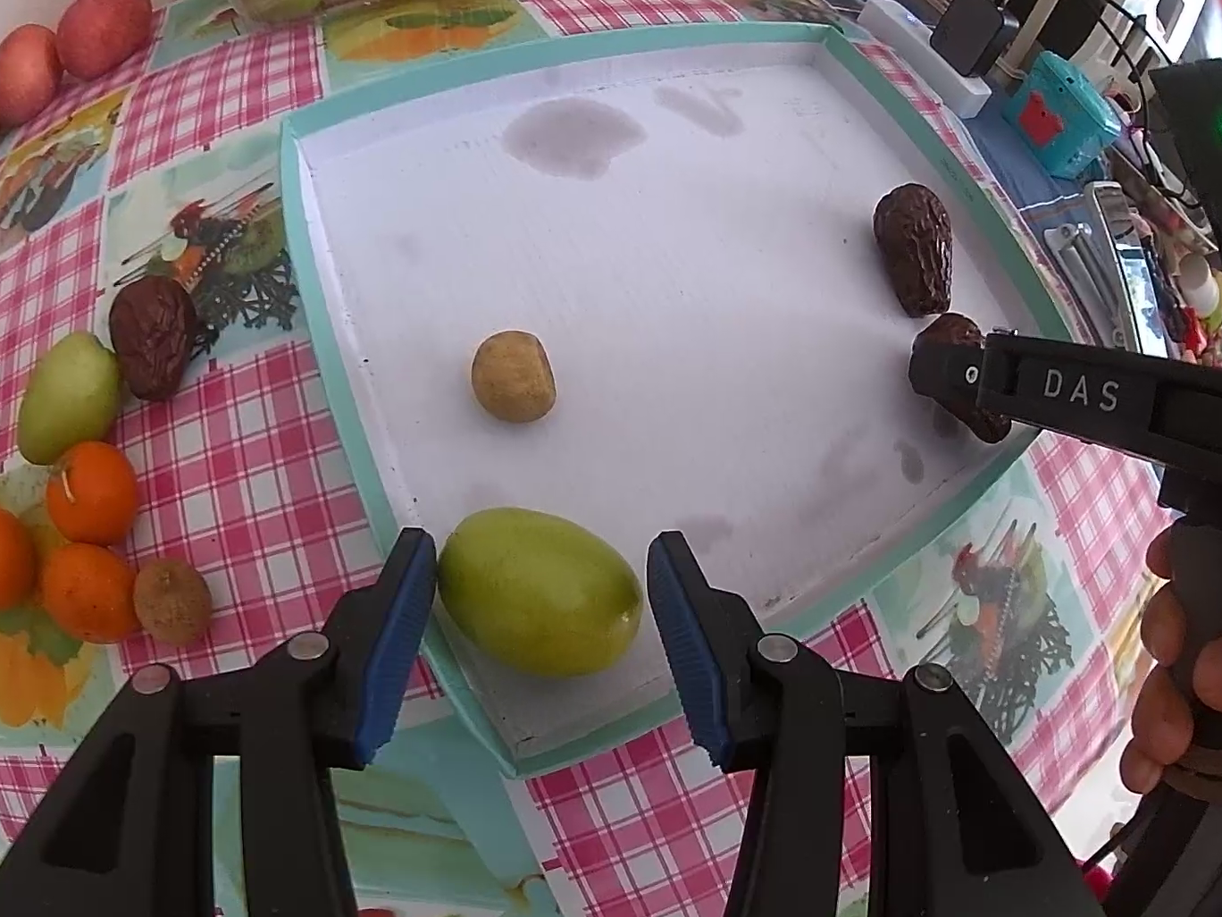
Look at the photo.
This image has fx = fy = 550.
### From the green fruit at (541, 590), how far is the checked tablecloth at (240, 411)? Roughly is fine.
roughly 123 mm

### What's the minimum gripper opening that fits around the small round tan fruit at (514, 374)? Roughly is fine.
roughly 23 mm

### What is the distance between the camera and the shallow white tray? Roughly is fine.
roughly 231 mm

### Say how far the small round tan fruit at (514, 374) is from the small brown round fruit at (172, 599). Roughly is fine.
roughly 118 mm

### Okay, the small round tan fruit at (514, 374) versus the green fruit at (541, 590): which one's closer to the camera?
the green fruit

